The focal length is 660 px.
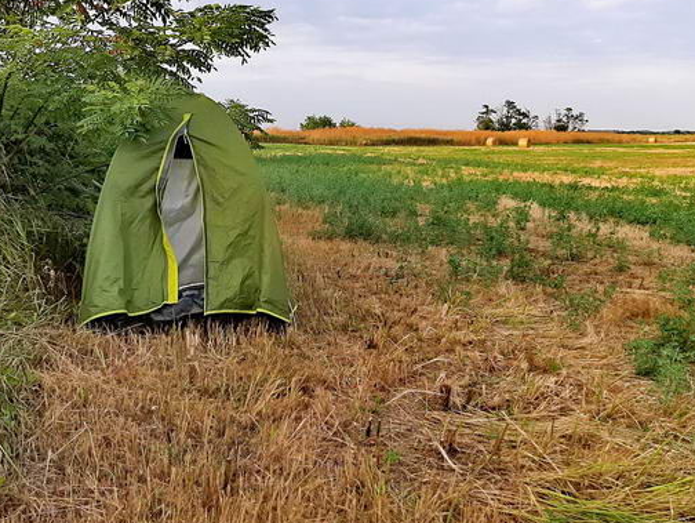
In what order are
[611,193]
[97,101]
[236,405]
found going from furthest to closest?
[611,193] → [97,101] → [236,405]

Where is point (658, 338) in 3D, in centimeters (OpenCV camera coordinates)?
(237, 58, 525)

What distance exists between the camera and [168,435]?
11.3ft

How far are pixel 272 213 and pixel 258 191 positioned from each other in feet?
0.80

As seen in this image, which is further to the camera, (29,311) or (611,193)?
(611,193)

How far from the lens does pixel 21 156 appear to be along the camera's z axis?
234 inches

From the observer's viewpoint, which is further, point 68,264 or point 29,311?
point 68,264

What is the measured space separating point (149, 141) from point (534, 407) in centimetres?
316

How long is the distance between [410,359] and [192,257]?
69.7 inches

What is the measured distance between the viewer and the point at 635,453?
3.59m

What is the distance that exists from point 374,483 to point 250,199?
7.86ft

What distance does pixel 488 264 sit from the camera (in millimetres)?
7466

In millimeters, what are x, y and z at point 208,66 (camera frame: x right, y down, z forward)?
(-1560, -2187, 7190)

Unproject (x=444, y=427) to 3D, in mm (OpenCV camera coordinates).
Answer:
(529, 908, 3729)

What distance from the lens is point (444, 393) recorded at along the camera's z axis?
4.17m

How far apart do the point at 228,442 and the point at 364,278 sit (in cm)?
370

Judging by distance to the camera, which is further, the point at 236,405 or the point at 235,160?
the point at 235,160

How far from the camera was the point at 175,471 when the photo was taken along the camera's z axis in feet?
9.81

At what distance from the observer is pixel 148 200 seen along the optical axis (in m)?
4.62

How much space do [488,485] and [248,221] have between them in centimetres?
244

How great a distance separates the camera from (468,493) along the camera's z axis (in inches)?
124

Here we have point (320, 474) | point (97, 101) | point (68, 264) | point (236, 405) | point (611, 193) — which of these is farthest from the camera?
point (611, 193)

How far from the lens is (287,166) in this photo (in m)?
21.7
